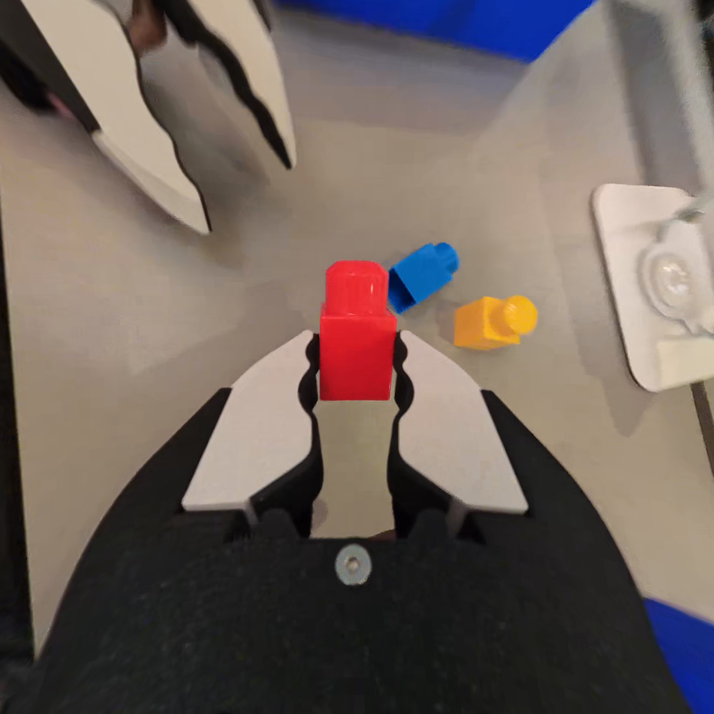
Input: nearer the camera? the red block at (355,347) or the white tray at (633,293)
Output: The red block.
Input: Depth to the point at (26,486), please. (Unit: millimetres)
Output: 161 mm.
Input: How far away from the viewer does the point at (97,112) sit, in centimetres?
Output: 11.8 cm.
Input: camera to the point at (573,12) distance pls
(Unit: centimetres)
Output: 26.5 cm.
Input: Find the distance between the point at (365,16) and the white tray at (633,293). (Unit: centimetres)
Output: 36.6 cm.
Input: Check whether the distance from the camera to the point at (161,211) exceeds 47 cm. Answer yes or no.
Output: No.
